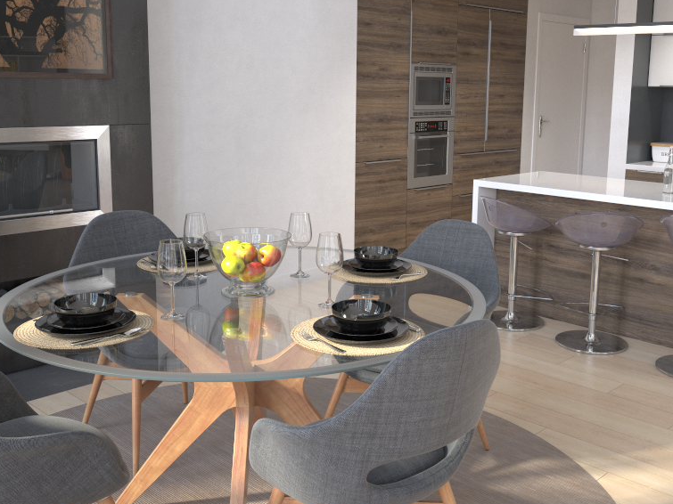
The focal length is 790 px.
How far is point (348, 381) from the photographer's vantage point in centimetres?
310

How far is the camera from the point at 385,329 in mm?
2125

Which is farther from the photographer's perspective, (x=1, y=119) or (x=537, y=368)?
(x=537, y=368)

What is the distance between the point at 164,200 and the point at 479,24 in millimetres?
3362

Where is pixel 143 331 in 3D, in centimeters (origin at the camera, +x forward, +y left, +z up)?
(214, 51, -21)

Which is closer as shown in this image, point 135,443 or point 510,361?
point 135,443

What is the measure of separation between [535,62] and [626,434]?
4858 millimetres

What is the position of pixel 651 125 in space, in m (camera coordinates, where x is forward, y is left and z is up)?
(6.28, -2.56, 1.03)

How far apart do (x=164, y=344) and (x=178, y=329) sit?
119mm

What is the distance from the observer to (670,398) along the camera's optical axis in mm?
3678

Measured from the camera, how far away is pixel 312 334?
2.12 m

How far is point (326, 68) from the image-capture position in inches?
218

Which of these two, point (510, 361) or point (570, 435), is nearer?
point (570, 435)

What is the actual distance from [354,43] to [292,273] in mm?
3338

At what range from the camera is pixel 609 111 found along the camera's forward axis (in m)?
7.98

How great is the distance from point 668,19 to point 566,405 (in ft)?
12.3

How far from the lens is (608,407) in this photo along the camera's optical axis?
3.58 meters

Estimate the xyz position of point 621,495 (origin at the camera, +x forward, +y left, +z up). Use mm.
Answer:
(2818, -1019, -871)

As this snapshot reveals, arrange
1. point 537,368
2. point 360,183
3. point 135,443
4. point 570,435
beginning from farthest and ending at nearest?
point 360,183
point 537,368
point 570,435
point 135,443

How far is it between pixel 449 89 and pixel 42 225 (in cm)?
372

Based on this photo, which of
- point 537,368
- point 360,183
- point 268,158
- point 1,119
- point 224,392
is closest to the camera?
point 224,392

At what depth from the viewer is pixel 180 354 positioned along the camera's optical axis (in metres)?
1.97

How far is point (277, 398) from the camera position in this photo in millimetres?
2596
